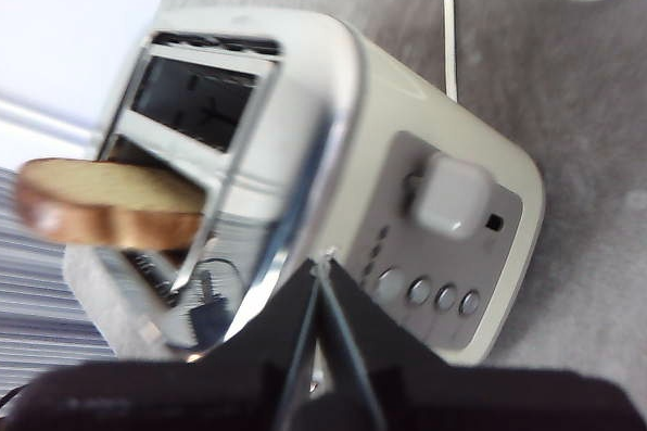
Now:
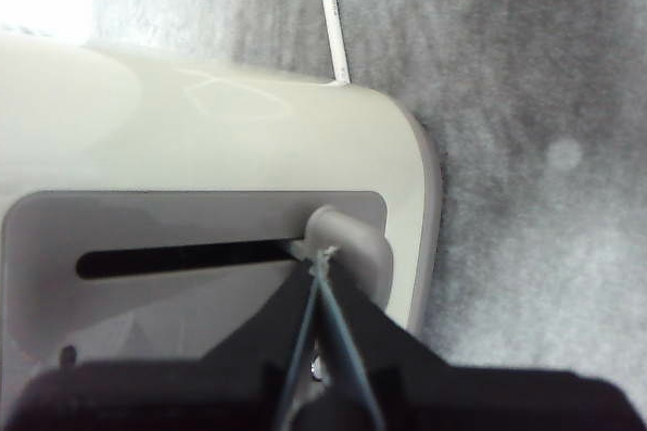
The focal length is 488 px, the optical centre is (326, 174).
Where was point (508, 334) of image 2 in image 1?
[580, 318]
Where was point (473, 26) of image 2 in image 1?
[576, 112]
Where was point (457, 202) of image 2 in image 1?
[547, 225]
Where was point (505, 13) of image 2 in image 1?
[603, 107]
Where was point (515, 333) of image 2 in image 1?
[586, 317]
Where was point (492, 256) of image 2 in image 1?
[573, 264]
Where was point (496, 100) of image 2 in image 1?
[589, 160]
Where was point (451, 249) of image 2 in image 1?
[538, 257]
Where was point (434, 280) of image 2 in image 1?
[519, 280]
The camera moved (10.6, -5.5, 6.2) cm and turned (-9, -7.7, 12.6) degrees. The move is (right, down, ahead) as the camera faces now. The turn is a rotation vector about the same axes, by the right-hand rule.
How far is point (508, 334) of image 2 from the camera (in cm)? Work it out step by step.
Match in image 1: (580, 318)
Lens distortion: small
Corrected for the turn = (580, 318) rotated by (9, 7.7, -12.6) degrees = (681, 178)
Disparity in x = 681 - 508 = 173 px
Pixels from centre = 681 - 326 = 355 px
Depth = (focal length * move right - pixels from centre * move ahead) / disparity = (488 * 10.6 - 355 * 6.2) / 173 = (5172.8 - 2201) / 173 = 2971.8 / 173 = 17.2 cm
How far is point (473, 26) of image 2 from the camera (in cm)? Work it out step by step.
Match in image 1: (576, 112)
Lens distortion: small
Corrected for the turn = (576, 112) rotated by (9, 7.7, -12.6) degrees = (647, -45)
Disparity in x = 647 - 473 = 174 px
Pixels from centre = 647 - 326 = 321 px
Depth = (focal length * move right - pixels from centre * move ahead) / disparity = (488 * 10.6 - 321 * 6.2) / 174 = (5172.8 - 1990.2) / 174 = 3182.6 / 174 = 18.3 cm
